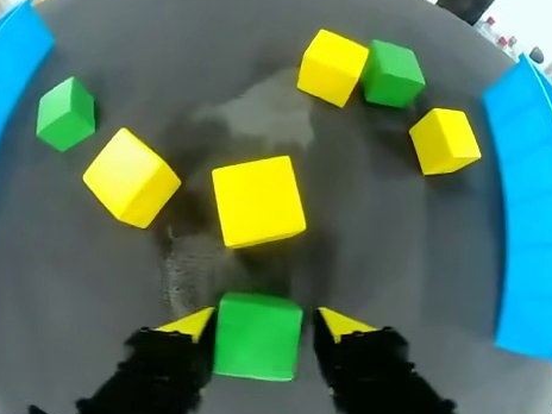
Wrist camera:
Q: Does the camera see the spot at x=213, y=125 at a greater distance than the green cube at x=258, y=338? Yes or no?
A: yes
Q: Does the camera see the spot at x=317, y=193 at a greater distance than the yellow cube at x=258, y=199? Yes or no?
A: yes
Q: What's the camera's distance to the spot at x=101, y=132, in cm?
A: roughly 12 cm
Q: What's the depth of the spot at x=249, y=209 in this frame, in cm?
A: roughly 9 cm
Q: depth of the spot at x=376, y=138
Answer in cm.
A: roughly 13 cm
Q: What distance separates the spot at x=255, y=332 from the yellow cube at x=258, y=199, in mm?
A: roughly 49 mm
